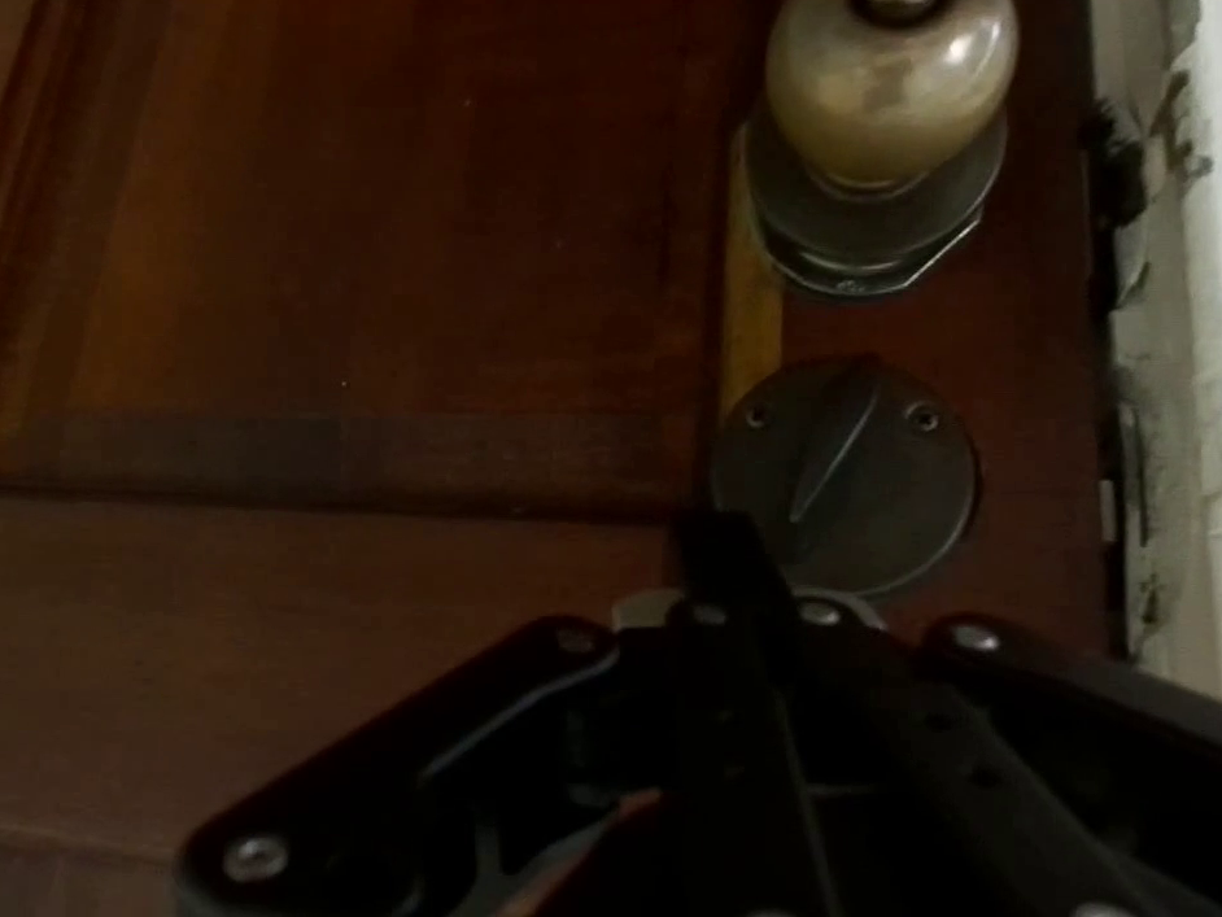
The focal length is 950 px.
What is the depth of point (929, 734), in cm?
9.6
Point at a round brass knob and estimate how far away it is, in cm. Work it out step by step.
Pixel: (891, 52)
Edges: (766, 85), (1008, 85)
Size in pixels = 1008 - 766 = 242 px
Actual size ~ 5.0 cm
Distance from the camera = focal length * actual size / size in pixels = 950 * 5.0 / 242 = 19.6 cm
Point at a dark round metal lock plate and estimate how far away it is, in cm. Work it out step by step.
Pixel: (845, 454)
Edges: (762, 382), (933, 563)
Size in pixels = sqrt((933 - 762)**2 + (563 - 382)**2) = 249 px
Actual size ~ 6.0 cm
Distance from the camera = focal length * actual size / size in pixels = 950 * 6.0 / 249 = 22.9 cm
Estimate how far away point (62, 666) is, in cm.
28.8
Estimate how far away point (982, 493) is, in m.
0.228
